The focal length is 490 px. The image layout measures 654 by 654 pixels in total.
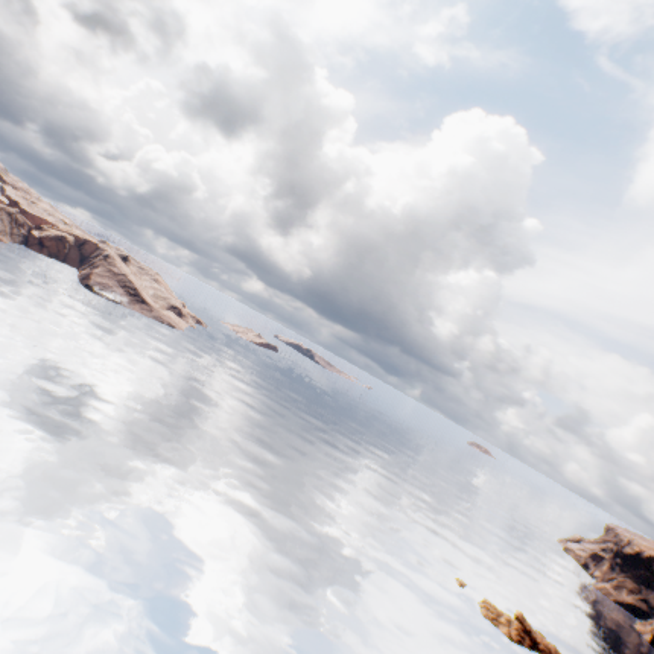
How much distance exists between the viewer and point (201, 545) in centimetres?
4233

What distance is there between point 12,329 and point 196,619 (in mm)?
50166

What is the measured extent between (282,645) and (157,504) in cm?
1564

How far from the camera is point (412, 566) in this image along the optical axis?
214 feet

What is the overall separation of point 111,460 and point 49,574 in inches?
694

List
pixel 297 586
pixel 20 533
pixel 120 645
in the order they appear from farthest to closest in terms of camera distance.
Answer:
pixel 297 586
pixel 20 533
pixel 120 645

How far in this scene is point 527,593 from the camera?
8157 cm

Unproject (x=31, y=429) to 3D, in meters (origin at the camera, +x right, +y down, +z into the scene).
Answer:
(-27.17, 9.30, 43.54)

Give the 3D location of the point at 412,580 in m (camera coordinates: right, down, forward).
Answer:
(9.61, 29.15, 61.23)

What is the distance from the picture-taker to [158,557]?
1476 inches

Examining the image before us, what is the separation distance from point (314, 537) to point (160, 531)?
2093cm

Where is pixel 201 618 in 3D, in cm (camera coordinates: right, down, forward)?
(-860, 1933, 3422)

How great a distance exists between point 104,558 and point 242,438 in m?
41.8

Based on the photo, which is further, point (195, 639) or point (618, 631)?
point (618, 631)

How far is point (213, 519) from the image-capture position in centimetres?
4760

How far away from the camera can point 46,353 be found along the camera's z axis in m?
63.1

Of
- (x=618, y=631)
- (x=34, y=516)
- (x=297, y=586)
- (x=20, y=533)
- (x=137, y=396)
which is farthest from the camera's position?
(x=618, y=631)

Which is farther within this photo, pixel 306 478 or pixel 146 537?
pixel 306 478

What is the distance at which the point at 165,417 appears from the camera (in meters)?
65.6

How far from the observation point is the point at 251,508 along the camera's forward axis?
179 ft

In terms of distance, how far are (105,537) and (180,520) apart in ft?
28.6

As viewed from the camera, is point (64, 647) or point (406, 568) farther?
point (406, 568)

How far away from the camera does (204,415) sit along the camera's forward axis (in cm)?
7580
